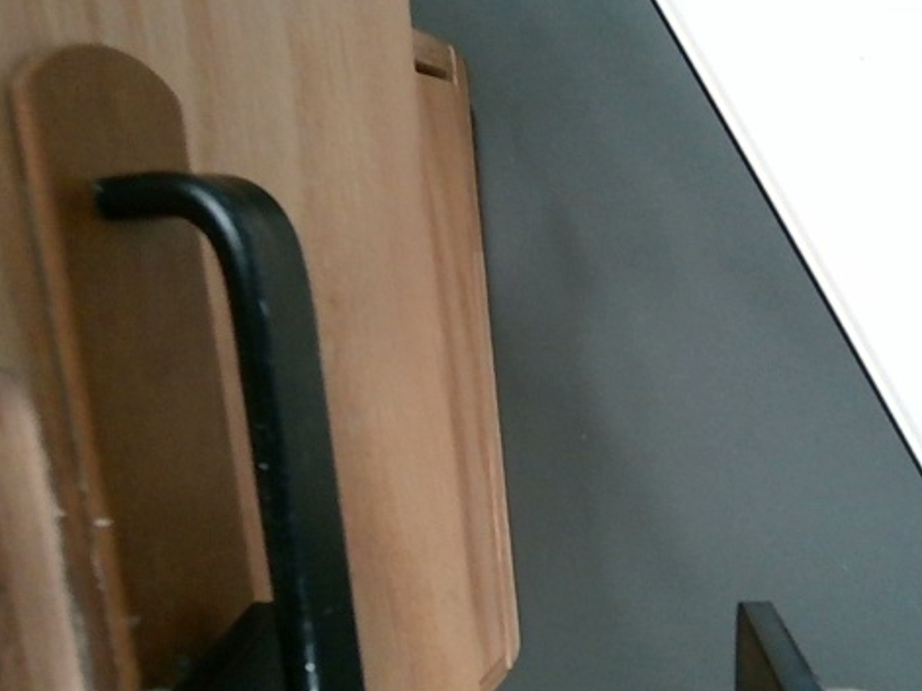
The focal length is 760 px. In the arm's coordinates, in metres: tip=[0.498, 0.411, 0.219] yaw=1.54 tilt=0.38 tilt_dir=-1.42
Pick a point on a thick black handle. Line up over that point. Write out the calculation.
Thick black handle: at (245, 226)
Spot straight below the gripper: (714, 376)
Gap right in the picture ≈ -0.031 m
Gap up in the picture ≈ 0.080 m
Picture right, in the arm's axes = (cos(yaw), sin(yaw)) = (cos(1.54), sin(1.54)) = (0.031, 1.000)
Picture up, in the arm's axes = (-sin(yaw), cos(yaw)) = (-1.000, 0.031)
Move = gap right × picture right + gap up × picture up = -0.031 × (0.031, 1.000) + 0.080 × (-1.000, 0.031) = (-0.081, -0.029) m
New position = tip + move = (0.498, 0.411) + (-0.081, -0.029) = (0.417, 0.382) m
Distance to move = √((-0.081)² + (-0.029)²) = 0.086 m
Lined up before moving (within 0.02 m)? 0.086 ≥ 0.02, so no
